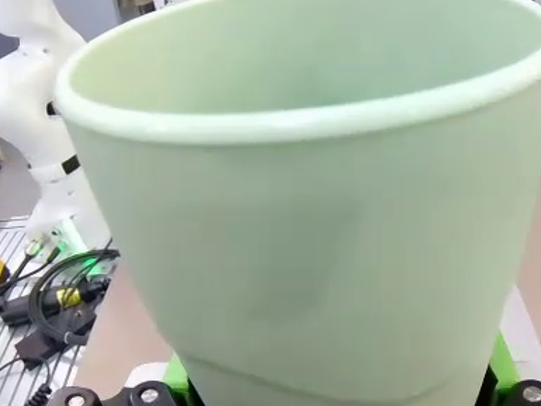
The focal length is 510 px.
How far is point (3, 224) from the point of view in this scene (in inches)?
43.07

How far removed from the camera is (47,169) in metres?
0.822

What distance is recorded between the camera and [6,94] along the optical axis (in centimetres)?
70.3

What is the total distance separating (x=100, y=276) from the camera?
0.851 m

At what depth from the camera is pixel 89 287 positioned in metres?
0.827

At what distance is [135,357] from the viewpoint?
0.519 metres

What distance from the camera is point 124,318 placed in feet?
1.882

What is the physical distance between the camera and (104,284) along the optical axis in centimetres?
83.1

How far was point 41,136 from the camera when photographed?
0.780 metres
